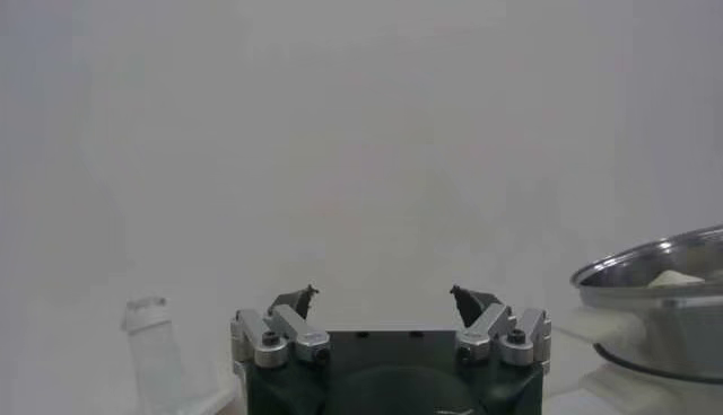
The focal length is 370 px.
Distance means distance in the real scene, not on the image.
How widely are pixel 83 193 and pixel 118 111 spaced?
0.552ft

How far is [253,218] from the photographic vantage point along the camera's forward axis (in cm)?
66.2

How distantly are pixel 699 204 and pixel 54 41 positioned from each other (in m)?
1.14

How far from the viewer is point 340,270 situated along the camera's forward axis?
25.42 inches

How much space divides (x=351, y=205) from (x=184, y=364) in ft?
1.40

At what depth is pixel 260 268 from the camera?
0.66m

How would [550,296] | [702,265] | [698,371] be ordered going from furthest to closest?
[550,296], [702,265], [698,371]

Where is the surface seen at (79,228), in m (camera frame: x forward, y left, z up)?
(0.692, 0.534, -0.036)

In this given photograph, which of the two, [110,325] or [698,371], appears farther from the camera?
[110,325]

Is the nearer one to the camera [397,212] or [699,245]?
[699,245]

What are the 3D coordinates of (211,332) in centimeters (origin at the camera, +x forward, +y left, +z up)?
(67.2, 27.6, -22.4)

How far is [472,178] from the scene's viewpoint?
0.62 metres

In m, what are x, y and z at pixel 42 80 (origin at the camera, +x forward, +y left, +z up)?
(0.667, 0.583, 0.233)

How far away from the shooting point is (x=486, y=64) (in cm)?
62.2

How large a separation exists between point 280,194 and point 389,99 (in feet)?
0.82

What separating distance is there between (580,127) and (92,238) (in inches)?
35.14

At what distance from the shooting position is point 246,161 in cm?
66.2

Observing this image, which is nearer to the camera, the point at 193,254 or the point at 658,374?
the point at 658,374

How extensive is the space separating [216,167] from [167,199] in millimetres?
110

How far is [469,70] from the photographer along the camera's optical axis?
62.5 cm

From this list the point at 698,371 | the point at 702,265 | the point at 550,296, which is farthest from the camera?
the point at 550,296

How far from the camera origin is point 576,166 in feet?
2.00

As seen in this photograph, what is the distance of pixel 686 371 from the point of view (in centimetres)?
27.8
